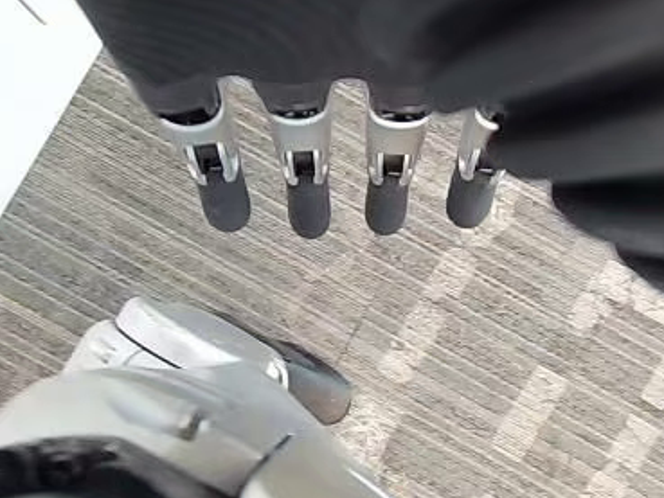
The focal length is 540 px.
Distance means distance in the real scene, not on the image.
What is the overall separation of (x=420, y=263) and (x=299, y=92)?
1.812 ft

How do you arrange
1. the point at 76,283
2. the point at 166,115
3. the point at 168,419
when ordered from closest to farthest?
the point at 166,115 < the point at 168,419 < the point at 76,283

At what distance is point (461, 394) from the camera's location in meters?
0.654

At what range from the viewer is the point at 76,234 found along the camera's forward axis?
0.650 m

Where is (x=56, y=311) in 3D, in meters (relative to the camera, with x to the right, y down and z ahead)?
(-0.311, 0.071, 0.645)

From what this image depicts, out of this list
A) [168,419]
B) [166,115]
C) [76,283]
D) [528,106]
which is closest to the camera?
[528,106]

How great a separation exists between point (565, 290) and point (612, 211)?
643 millimetres

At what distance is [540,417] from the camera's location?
2.150 ft

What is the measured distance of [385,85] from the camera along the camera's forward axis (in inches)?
3.85

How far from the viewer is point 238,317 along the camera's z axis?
0.649 m

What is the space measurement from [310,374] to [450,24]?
588mm

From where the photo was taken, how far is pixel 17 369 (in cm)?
64.2

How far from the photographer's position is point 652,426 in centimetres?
65.7

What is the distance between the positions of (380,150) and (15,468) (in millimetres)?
119

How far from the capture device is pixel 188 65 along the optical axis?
0.088 m

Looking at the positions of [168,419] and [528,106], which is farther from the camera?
[168,419]

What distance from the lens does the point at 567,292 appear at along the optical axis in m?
0.658

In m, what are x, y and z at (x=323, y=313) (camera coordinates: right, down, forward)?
(-0.011, 0.076, 0.651)

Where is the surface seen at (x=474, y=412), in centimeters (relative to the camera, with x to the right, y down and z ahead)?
(17.2, 19.8, 65.4)

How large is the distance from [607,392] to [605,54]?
2.318ft

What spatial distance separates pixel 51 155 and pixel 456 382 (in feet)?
1.781

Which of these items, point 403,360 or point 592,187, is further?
point 403,360

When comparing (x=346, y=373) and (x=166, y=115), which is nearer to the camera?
(x=166, y=115)
